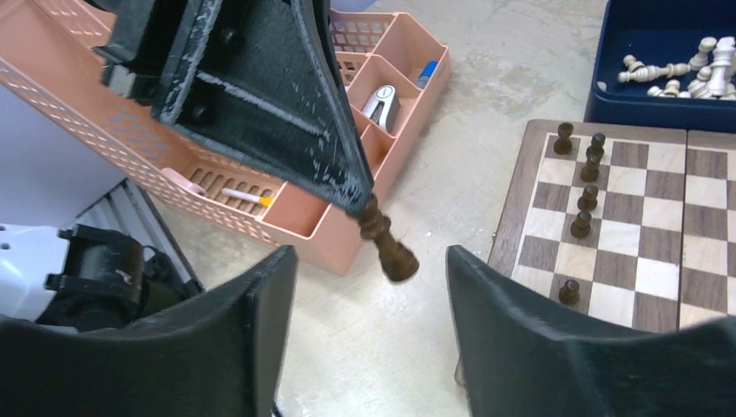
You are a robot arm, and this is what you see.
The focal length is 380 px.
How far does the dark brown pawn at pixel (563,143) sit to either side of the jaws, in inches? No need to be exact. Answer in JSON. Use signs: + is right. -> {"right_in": 7}
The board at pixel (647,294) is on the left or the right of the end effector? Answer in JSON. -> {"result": "right"}
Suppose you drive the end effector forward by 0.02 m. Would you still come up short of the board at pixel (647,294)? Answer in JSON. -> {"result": true}
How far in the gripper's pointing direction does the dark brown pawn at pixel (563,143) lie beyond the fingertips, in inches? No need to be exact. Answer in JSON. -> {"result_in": 8}
